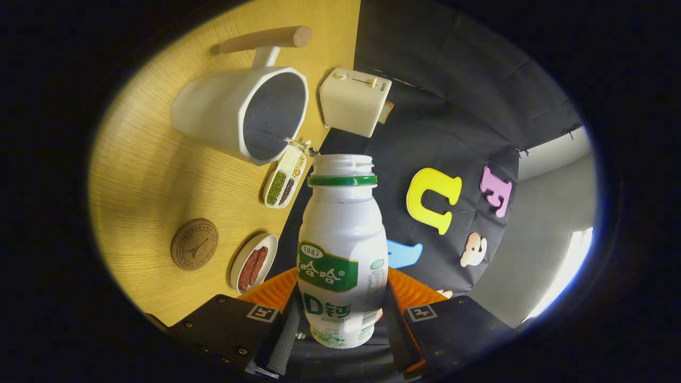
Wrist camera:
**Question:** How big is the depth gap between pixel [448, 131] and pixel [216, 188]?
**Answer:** 0.640 metres

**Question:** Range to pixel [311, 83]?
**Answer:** 0.313 metres

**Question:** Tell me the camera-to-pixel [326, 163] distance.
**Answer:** 0.088 metres

